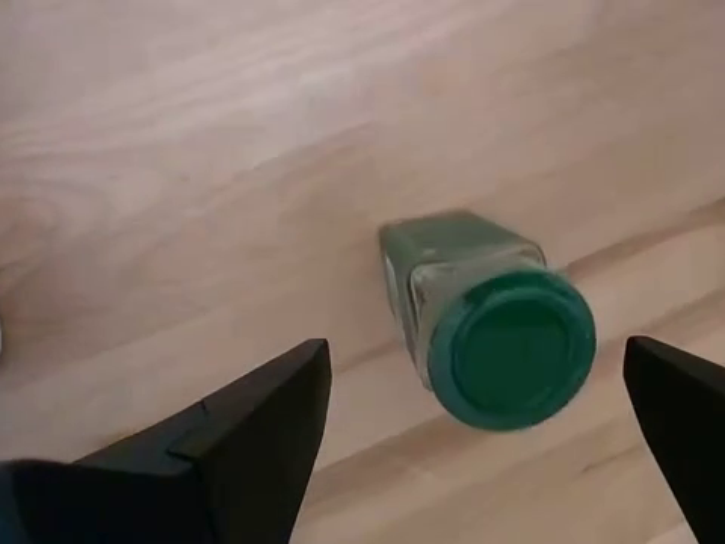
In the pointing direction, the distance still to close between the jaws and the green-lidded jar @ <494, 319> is 0.4 inches.
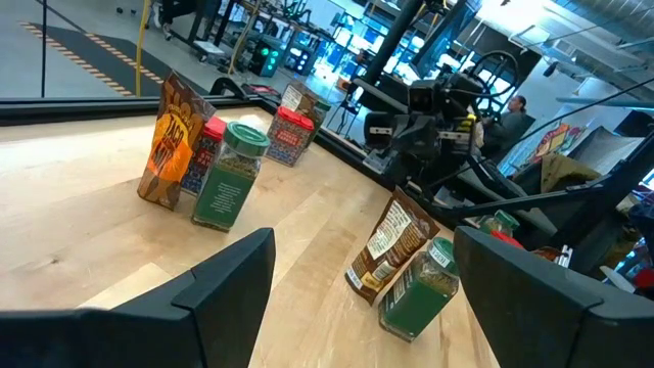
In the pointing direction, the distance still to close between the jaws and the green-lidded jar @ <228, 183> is 7.9 inches.
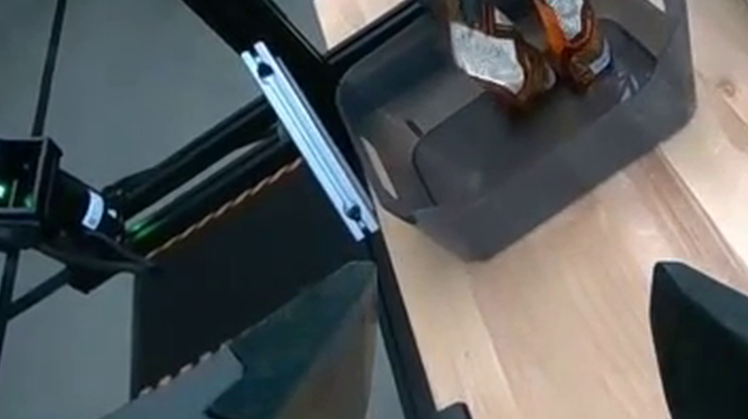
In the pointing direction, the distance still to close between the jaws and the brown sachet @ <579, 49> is 13.2 inches.
